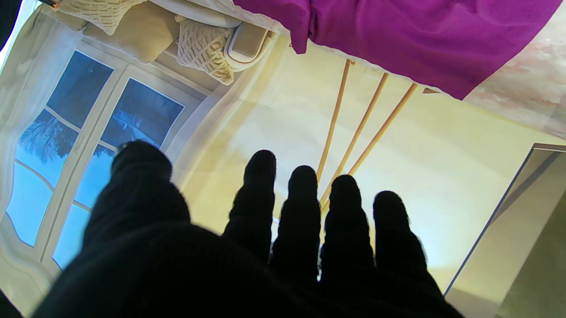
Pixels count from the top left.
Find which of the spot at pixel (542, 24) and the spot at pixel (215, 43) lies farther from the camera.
The spot at pixel (215, 43).
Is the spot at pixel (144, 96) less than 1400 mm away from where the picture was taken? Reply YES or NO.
YES.
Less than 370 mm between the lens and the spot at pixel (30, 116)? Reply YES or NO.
NO.
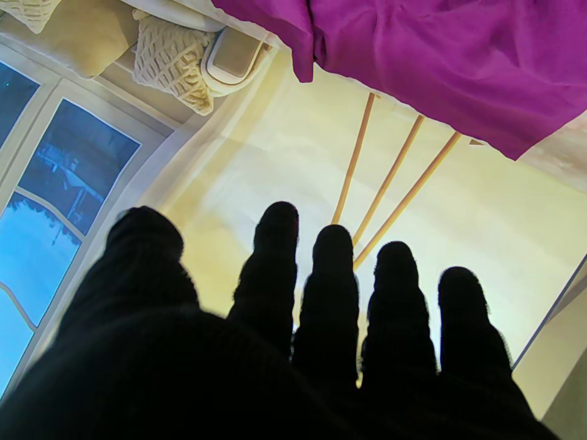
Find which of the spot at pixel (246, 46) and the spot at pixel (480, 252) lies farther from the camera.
The spot at pixel (246, 46).
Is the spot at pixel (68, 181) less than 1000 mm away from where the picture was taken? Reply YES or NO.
YES.
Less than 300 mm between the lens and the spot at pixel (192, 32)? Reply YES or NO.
NO.
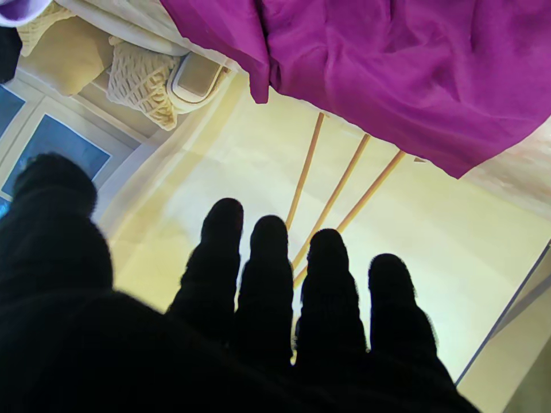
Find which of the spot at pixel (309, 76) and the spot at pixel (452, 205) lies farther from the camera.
The spot at pixel (452, 205).
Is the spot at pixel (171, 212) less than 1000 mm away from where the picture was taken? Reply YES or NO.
YES.
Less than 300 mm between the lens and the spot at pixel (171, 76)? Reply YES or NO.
NO.
